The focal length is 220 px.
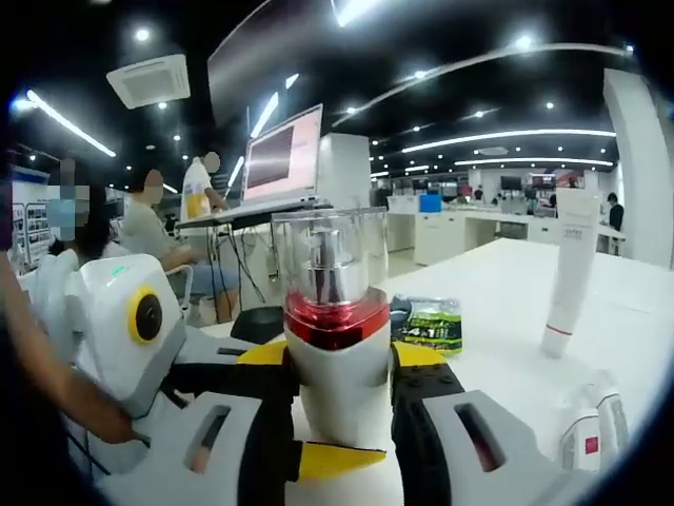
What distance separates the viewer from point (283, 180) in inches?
21.51

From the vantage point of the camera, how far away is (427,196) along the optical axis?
2.875 m

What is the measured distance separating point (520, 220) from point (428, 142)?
12.278ft

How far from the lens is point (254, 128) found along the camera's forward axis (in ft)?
11.842

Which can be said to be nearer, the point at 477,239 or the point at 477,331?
the point at 477,331

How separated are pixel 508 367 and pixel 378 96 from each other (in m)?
3.917

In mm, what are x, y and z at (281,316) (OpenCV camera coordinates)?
(-86, 99, 300)

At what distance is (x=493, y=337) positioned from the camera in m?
0.223

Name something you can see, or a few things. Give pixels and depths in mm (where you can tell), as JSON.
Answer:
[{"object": "red label", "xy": [592, 447]}, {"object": "open laptop", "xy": [276, 158], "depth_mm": 569}, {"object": "tall white tube", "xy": [568, 269]}]

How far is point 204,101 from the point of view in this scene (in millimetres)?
2249

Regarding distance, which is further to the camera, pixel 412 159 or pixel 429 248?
pixel 412 159

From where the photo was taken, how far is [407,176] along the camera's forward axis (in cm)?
542.2

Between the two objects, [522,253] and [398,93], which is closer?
[522,253]

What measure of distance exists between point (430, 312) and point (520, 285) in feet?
0.817

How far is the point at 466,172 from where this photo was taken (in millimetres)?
5190

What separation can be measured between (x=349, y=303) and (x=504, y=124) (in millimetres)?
5107

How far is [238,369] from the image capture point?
7.6 cm

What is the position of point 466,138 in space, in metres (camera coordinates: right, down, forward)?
(2.810, -2.463, 4.038)
